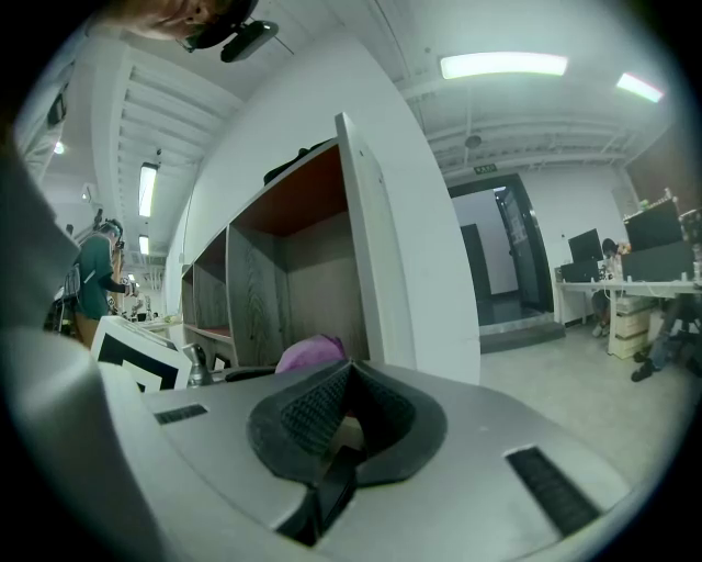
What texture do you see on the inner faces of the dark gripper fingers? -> A fine, grid-like texture
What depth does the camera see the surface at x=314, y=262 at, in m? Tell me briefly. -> 0.324m.
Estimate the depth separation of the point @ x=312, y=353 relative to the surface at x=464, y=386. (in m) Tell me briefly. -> Estimated 0.096m.
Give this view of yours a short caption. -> Gripper facing a shelf unit in an office
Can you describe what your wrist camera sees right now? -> I see a bright office or lab with white walls, long ceiling lights and a wooden shelf unit just beyond my gripper. Something purple sits low in front of the shelves. People are at desks with monitors on the right, and someone in a dark green top stands on the left.
